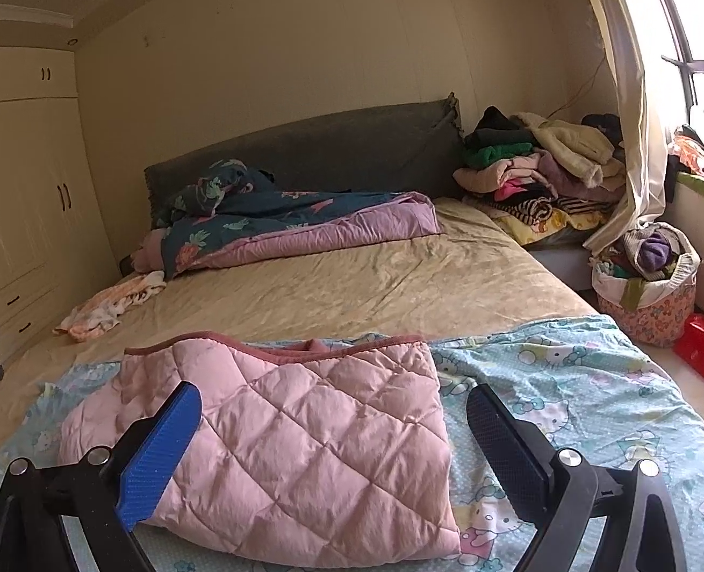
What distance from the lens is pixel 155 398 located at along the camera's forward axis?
34.4cm

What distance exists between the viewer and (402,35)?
1.718 m

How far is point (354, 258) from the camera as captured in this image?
1.125m

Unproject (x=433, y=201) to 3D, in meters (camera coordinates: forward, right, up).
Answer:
(1.795, 0.464, 0.477)

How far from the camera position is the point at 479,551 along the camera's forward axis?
0.733 ft

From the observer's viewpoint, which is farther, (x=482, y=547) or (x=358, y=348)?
(x=358, y=348)

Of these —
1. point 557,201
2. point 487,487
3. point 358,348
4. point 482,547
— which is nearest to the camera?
point 482,547

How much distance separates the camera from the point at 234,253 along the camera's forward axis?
1.261 metres

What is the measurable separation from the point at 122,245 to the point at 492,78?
3.161 metres

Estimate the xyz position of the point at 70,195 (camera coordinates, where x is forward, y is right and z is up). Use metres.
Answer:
(1.855, -2.249, 0.760)

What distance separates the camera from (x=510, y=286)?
743 mm

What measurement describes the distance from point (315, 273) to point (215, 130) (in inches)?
64.11

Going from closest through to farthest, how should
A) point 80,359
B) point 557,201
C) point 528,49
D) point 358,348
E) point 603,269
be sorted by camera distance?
point 358,348
point 80,359
point 603,269
point 557,201
point 528,49

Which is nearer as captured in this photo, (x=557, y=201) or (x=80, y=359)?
(x=80, y=359)

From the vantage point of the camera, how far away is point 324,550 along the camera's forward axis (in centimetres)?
21.5

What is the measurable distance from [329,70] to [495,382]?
2126 mm

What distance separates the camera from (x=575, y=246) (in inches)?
51.98

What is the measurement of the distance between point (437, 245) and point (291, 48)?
5.794 feet

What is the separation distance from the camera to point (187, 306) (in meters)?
0.980

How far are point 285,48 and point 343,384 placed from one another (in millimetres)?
2268

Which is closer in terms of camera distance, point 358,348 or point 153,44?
point 358,348

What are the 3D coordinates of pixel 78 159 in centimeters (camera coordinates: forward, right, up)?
(192.1, -228.8, 110.2)

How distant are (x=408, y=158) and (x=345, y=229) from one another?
865mm
